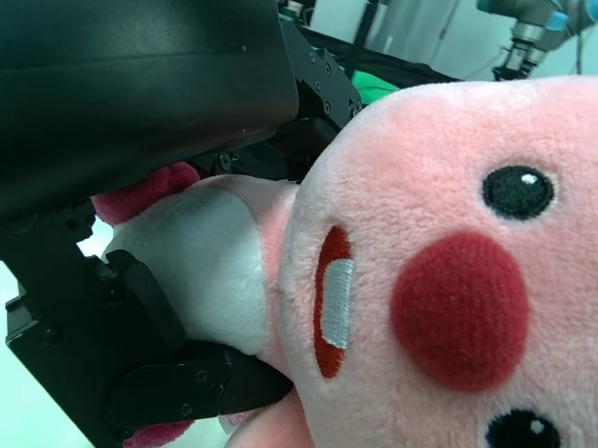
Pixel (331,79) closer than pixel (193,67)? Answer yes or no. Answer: no
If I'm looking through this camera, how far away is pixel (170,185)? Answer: 0.108 meters
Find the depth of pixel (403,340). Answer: 0.067 meters
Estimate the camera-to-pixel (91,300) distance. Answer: 0.079 meters
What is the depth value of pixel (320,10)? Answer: 2.434 meters
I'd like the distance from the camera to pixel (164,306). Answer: 0.089 meters
